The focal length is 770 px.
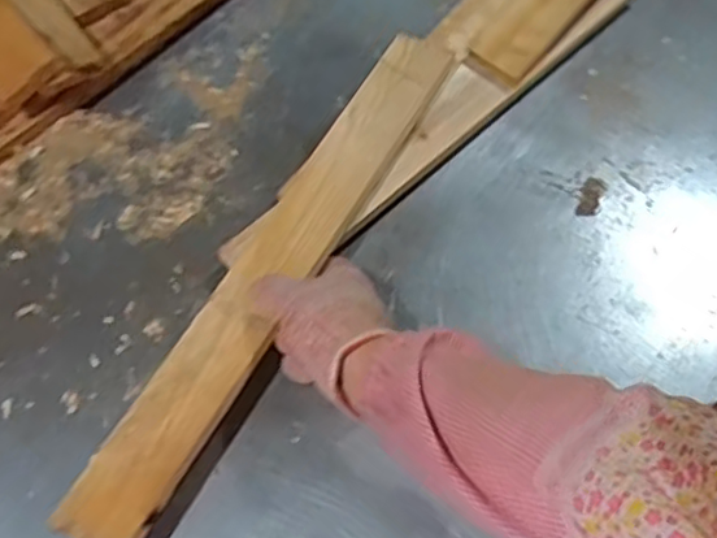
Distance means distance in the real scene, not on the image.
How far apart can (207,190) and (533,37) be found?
315 millimetres

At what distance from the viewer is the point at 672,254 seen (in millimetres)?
629

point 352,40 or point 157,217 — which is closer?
point 157,217

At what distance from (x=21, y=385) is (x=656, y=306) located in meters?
0.503

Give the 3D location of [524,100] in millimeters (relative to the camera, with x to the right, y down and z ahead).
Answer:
(155, -157, 710)

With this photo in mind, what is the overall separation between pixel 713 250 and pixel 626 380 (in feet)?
0.455

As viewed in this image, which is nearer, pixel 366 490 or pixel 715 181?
pixel 366 490

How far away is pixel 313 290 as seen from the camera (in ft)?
1.740

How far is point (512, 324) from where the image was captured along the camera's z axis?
61.5 centimetres

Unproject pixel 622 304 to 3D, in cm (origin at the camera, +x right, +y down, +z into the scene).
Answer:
(21.7, 2.9, 61.4)

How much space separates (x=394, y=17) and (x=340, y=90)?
10.2 cm

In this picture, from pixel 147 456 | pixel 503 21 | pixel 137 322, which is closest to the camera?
pixel 147 456

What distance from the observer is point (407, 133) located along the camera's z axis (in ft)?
2.131

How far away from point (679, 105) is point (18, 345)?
1.974ft

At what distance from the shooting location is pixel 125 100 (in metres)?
0.721

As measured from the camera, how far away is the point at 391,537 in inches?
21.60

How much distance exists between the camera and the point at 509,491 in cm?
38.5

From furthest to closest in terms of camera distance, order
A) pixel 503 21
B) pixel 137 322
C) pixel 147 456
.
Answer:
pixel 503 21, pixel 137 322, pixel 147 456

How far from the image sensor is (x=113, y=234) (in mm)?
662

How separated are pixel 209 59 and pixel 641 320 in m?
0.462

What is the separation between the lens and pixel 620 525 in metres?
0.304

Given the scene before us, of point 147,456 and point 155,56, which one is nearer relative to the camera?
point 147,456

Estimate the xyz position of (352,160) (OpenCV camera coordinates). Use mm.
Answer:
(-4, -89, 635)
